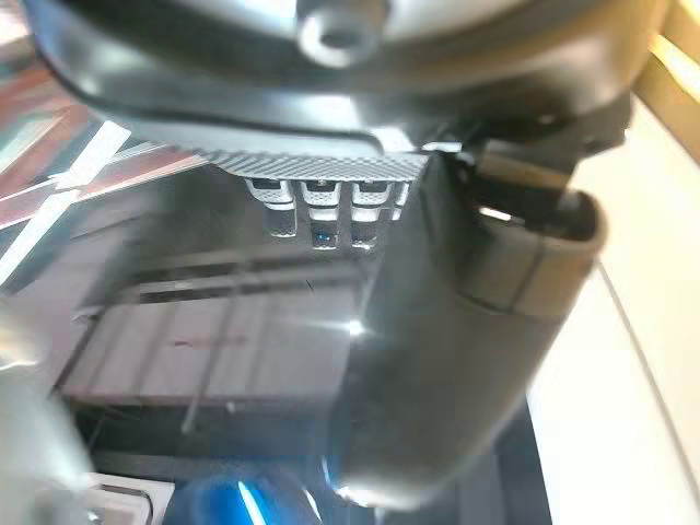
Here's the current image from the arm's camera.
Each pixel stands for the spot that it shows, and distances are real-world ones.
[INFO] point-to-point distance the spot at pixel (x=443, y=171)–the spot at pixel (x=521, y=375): 4 cm
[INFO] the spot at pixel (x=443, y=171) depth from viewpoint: 6 cm
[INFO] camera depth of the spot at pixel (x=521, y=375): 6 cm
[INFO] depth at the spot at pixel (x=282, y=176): 9 cm
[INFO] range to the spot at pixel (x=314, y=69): 5 cm
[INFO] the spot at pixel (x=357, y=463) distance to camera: 8 cm
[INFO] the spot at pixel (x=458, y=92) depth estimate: 5 cm
